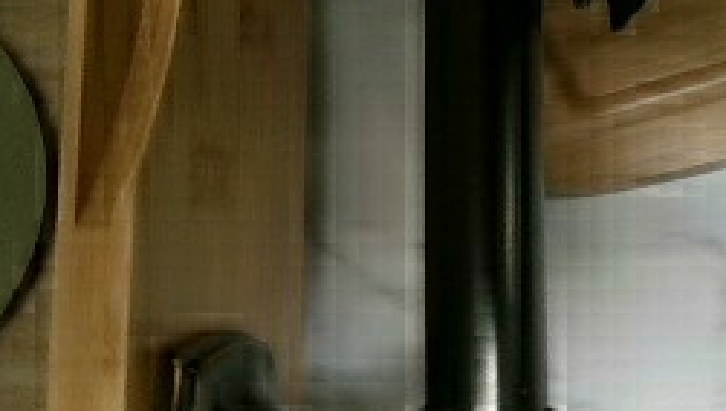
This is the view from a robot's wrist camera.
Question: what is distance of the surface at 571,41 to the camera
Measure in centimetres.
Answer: Roughly 22.7 cm.

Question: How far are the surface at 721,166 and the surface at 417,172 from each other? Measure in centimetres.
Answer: Estimated: 8.1 cm.

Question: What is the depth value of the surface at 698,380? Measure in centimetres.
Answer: Approximately 22.9 cm.

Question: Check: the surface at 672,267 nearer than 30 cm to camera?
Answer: yes

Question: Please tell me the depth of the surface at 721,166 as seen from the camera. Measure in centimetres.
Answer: It's 22.7 cm away.

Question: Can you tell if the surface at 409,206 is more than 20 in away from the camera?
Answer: no

